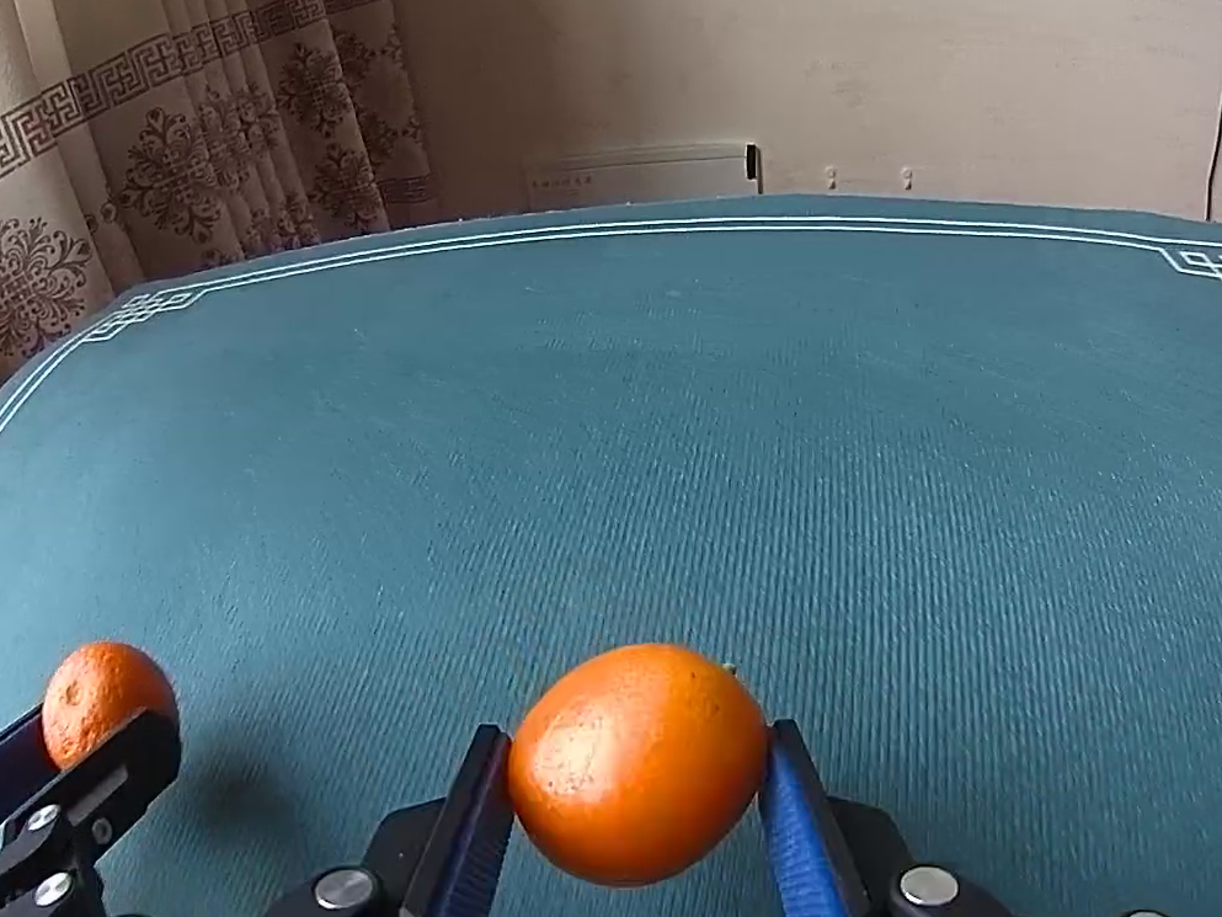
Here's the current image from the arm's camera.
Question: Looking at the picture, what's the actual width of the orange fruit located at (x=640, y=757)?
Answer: Probably around 1.5 inches.

